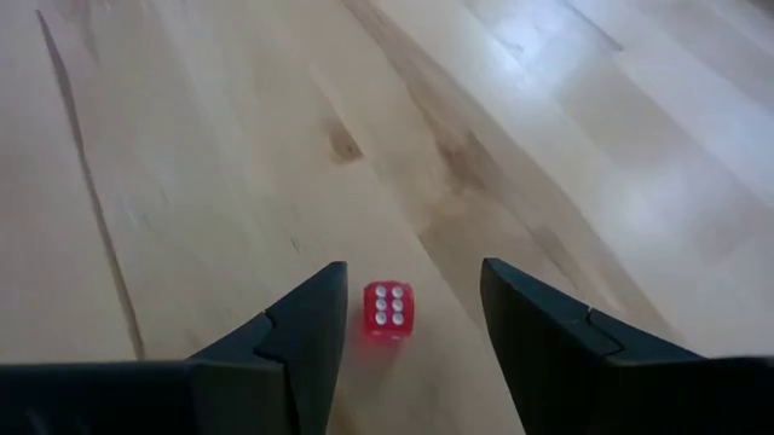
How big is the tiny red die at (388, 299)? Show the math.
True size ≈ 1.5 cm
Endpoints: (388, 280), (388, 336)
Size in pixels = 336 - 280 = 56 px
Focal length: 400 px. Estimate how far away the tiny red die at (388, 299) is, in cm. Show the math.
Depth = focal length × true size / size in pixels = 400 × 1.5 / 56 = 10.7 cm
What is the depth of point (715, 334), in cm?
12.6
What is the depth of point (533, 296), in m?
0.081
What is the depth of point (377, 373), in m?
0.110
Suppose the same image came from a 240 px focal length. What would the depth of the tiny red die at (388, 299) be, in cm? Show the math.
Depth = focal length × true size / size in pixels = 240 × 1.5 / 56 = 6.4 cm
